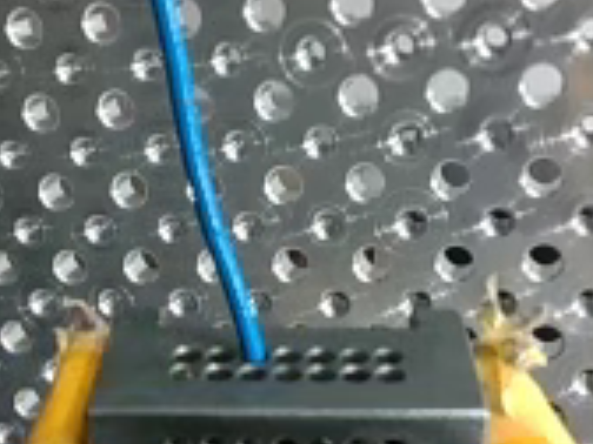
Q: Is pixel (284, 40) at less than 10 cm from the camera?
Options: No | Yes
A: No
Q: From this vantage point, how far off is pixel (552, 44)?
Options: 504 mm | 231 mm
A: 231 mm
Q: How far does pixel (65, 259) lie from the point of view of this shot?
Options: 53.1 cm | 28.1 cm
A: 28.1 cm
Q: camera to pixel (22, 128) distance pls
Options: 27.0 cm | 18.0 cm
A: 27.0 cm
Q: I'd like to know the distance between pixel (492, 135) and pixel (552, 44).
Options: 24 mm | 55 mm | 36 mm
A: 24 mm
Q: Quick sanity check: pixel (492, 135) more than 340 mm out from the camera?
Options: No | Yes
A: No
